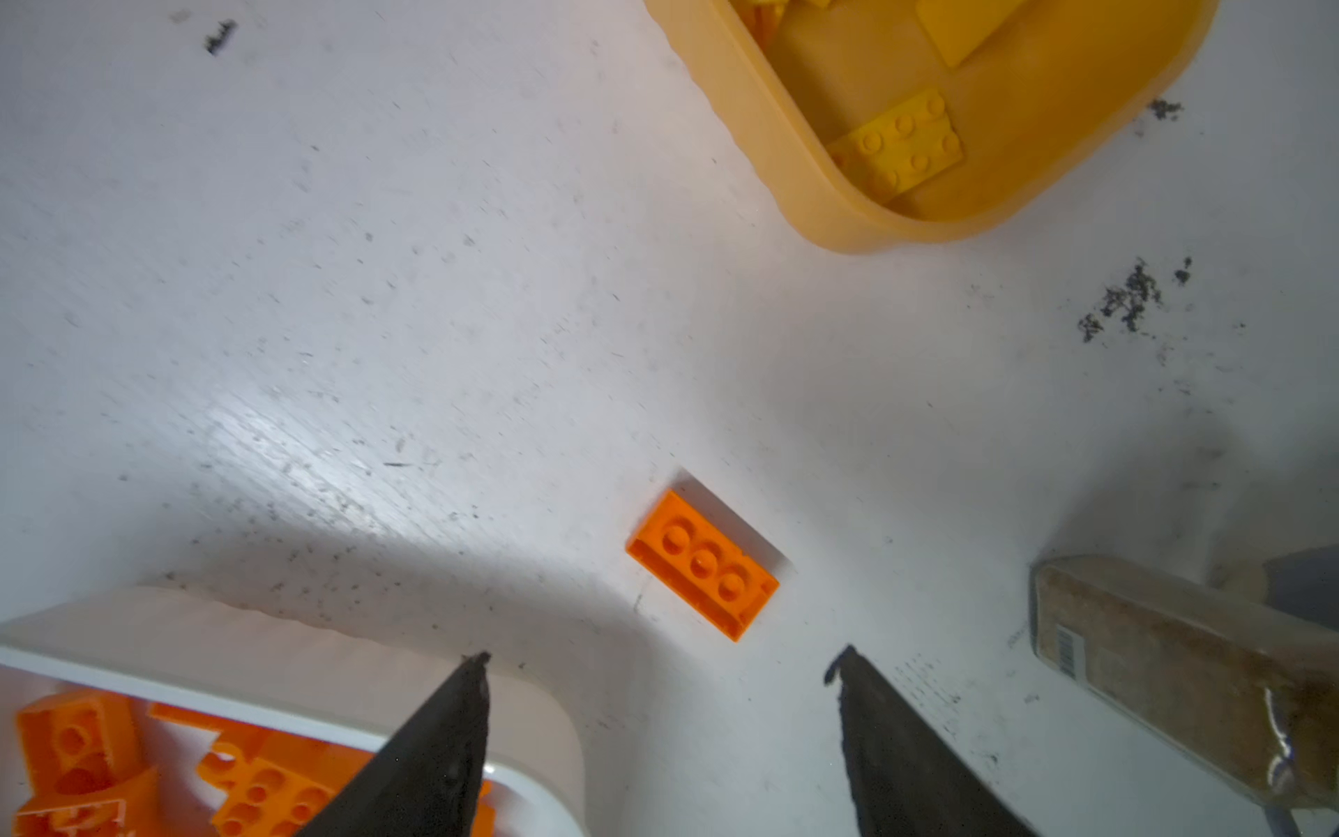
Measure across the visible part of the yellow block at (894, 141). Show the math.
True size ~ 3.2 cm
Opposite edges: (880, 115), (918, 184)
Size in pixels = sqrt((918 - 880)**2 + (184 - 115)**2) = 79 px
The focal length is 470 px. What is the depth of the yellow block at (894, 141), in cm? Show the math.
Distance from the camera = focal length * true size / size in pixels = 470 * 3.2 / 79 = 19.0 cm
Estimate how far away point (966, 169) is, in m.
0.213
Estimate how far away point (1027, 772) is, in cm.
23.8
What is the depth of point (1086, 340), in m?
0.228
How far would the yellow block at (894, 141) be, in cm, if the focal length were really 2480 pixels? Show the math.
Distance from the camera = focal length * true size / size in pixels = 2480 * 3.2 / 79 = 100.5 cm
